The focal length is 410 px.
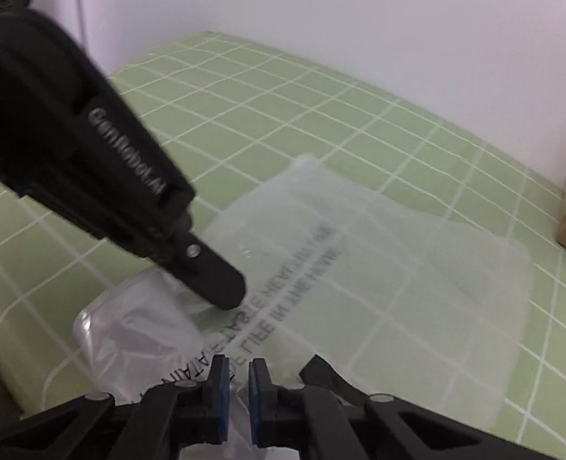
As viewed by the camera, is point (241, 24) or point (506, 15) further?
point (241, 24)

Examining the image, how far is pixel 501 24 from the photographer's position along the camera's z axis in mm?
256

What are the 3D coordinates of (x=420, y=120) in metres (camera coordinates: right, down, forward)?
(0.113, -0.090, 0.309)

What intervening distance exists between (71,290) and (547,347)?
0.271 metres

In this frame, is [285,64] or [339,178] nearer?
[339,178]

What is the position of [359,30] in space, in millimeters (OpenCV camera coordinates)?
(75, -186, 342)

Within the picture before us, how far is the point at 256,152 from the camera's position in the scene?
264 mm

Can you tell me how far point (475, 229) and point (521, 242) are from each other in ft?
0.124

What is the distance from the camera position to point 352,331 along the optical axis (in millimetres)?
193

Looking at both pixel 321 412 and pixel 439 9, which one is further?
pixel 439 9

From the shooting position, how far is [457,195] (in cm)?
26.0

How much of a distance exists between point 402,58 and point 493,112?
9.3 cm

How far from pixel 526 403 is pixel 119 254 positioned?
0.237 m

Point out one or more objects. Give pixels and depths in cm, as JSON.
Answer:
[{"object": "bag", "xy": [374, 260], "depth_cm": 22.0}, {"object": "short black strip", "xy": [325, 369], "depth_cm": 17.7}]

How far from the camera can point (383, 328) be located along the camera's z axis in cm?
19.6

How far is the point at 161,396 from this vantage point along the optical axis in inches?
3.29

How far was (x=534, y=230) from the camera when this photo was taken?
25.1 cm

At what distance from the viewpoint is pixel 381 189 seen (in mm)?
255
